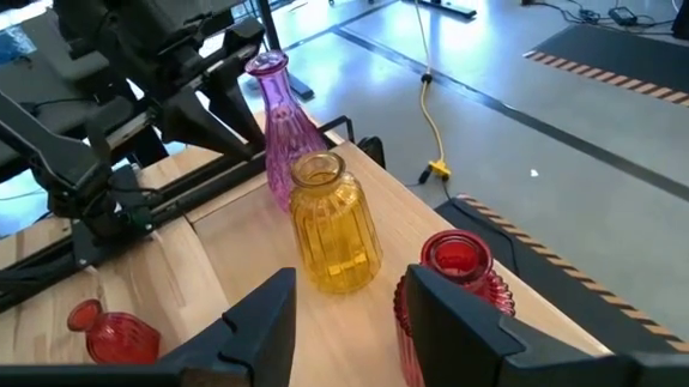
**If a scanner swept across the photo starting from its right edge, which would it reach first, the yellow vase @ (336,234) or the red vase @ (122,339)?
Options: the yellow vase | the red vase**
the yellow vase

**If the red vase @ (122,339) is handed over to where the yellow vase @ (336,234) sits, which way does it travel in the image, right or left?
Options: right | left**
right

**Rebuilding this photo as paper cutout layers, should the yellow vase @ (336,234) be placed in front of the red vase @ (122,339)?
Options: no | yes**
yes

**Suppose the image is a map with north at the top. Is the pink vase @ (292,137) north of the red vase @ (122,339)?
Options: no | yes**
yes

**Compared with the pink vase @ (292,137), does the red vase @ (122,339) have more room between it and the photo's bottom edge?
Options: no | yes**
no

